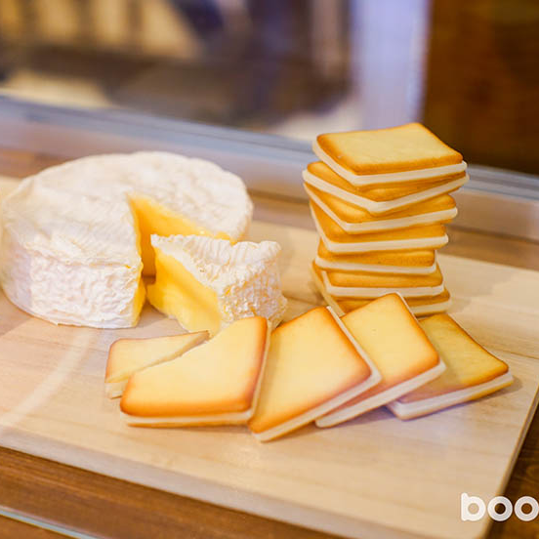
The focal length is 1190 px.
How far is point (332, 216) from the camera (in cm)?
46.2
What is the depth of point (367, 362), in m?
0.41
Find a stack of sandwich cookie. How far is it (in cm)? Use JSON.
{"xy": [383, 215], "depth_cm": 45.2}
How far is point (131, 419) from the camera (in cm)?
41.8
